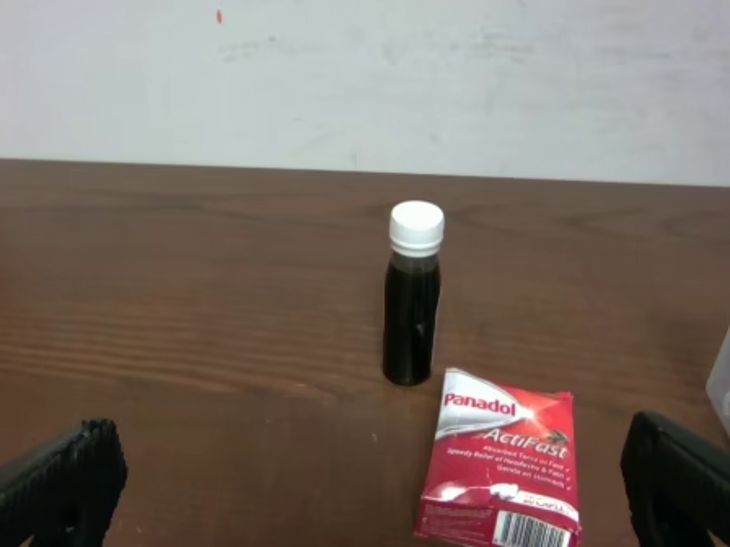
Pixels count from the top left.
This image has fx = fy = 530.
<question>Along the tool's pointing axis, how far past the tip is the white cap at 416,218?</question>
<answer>7.7 in.</answer>
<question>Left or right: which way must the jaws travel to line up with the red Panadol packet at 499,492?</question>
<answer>Right for the red Panadol packet at 499,492.</answer>
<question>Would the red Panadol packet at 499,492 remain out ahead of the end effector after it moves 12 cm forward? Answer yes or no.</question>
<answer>no</answer>
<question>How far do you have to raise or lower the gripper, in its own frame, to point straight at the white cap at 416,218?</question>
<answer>Move 1.4 in down.</answer>
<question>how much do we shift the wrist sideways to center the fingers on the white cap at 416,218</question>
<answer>Maybe 1.2 in right.</answer>
